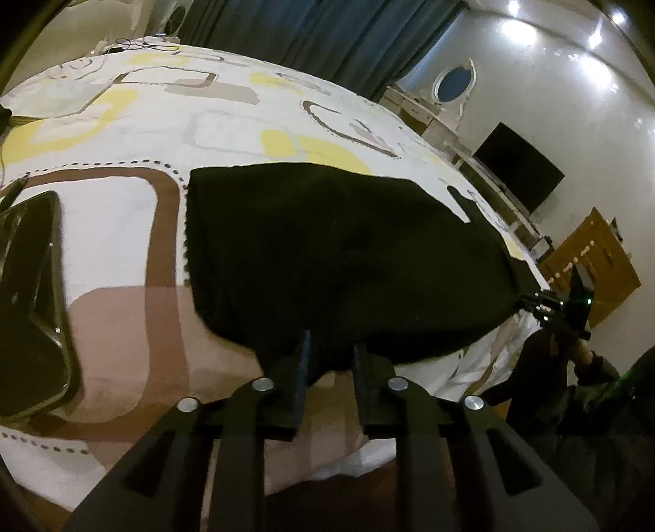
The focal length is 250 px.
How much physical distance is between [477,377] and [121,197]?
0.445 m

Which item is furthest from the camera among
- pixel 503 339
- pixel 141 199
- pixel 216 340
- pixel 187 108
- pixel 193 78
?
pixel 193 78

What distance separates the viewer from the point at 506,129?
5.412 feet

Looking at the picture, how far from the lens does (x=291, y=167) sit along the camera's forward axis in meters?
0.206

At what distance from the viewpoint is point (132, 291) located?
0.344 feet

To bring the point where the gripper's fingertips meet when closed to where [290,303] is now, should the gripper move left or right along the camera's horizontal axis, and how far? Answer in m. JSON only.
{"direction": "left", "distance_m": 0.022}

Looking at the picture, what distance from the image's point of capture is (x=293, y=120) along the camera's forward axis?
407 mm

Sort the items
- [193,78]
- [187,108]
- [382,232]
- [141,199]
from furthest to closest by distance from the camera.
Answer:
[193,78] → [187,108] → [382,232] → [141,199]

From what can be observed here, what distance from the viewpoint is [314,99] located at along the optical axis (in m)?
0.652

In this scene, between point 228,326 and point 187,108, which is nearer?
point 228,326

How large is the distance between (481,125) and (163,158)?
3005 mm

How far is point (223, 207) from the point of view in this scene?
156 millimetres

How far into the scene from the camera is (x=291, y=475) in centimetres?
10.6

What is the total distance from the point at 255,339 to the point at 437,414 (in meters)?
0.094

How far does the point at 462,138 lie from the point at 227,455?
3117mm

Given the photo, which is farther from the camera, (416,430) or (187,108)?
(187,108)

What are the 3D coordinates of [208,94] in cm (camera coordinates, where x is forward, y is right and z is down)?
(34.1, -22.5, -33.4)

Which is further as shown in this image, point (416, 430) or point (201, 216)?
point (201, 216)

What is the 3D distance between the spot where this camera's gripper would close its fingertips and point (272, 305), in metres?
0.035

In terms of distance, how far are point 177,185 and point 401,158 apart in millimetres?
593

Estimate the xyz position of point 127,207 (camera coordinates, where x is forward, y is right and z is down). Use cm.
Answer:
(13.2, -14.4, -4.7)

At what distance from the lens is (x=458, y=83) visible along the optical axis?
2.158 metres

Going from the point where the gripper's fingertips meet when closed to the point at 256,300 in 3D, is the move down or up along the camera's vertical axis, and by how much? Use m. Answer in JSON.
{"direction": "up", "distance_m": 0.020}

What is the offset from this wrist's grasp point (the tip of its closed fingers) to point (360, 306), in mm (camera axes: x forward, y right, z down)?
(27, 20, -14)

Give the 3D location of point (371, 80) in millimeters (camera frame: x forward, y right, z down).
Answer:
(2608, 559, -2601)

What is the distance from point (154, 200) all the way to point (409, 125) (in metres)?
3.019

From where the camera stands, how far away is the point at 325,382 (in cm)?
13.4
